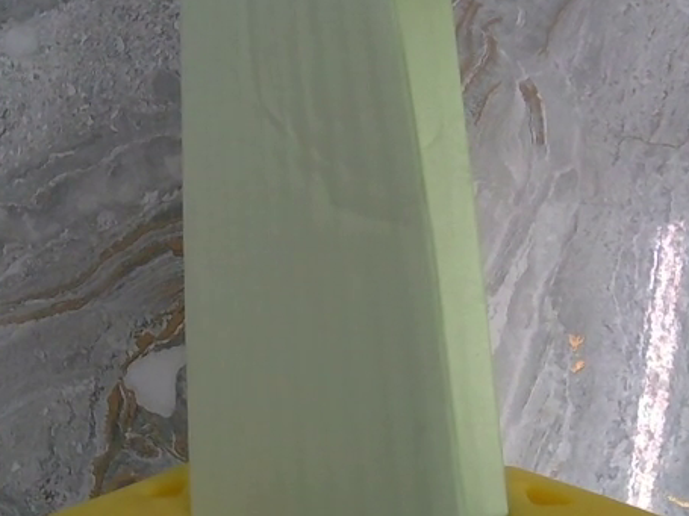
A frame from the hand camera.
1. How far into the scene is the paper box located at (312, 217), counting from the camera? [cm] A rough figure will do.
7 centimeters
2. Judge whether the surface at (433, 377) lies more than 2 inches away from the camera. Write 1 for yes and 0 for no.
1
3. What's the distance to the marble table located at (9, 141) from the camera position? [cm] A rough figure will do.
20 centimeters
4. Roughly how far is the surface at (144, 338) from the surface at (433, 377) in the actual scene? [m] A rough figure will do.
0.14 meters
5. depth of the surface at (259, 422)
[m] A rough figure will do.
0.07 meters
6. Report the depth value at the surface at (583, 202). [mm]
192 millimeters
